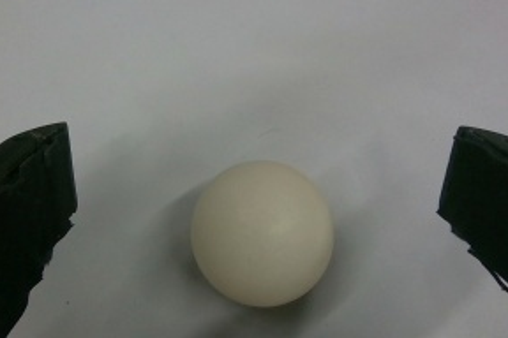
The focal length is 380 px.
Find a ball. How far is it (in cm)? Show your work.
Location: (263, 233)
Edges: (262, 161), (262, 307)
Apparent size = 307 - 161 = 146 px
True size ≈ 3.7 cm
Distance from the camera = focal length × true size / apparent size = 380 × 3.7 / 146 = 9.6 cm
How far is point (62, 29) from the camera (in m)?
0.178
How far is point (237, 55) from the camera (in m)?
0.168
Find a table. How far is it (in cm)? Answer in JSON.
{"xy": [341, 22], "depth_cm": 18.0}
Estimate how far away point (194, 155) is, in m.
0.143
